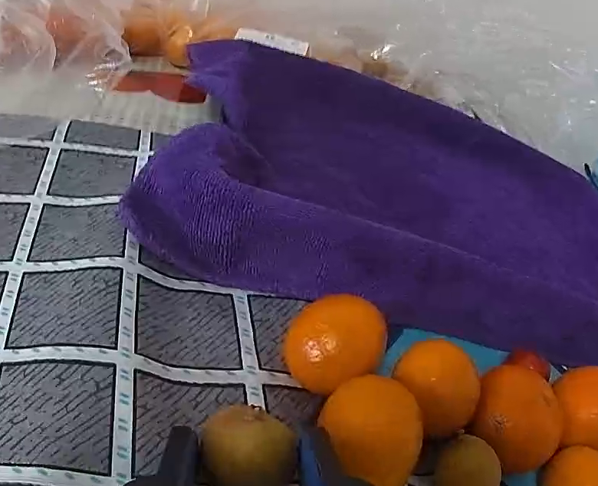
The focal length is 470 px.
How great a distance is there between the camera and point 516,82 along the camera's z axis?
428mm

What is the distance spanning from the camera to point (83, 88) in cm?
21.5

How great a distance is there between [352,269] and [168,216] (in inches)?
2.74

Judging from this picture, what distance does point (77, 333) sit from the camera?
5.17 inches

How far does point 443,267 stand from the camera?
17.5 cm

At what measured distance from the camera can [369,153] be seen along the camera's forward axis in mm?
300

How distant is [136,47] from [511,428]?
1.180ft

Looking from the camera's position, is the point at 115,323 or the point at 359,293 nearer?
the point at 115,323

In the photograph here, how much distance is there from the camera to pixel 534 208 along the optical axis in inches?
13.61

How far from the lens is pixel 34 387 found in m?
0.114

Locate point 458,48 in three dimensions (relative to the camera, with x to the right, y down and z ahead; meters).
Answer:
(0.155, -0.191, 0.411)

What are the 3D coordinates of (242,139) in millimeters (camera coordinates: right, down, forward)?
(-24, -45, 201)

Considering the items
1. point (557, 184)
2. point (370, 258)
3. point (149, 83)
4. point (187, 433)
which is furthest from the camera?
point (557, 184)

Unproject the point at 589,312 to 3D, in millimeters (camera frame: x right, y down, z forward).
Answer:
(141, 27, 195)

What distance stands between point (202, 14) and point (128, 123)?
0.486 feet

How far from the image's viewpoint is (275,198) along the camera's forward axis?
160 mm

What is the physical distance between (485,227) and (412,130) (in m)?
0.102

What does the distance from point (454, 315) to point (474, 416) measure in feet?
0.166

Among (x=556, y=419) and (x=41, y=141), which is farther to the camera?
(x=41, y=141)

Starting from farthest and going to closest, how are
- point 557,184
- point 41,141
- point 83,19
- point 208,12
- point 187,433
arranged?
point 557,184 > point 208,12 > point 83,19 > point 41,141 > point 187,433

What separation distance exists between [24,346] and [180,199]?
2.92 inches

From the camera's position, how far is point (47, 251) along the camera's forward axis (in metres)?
0.154
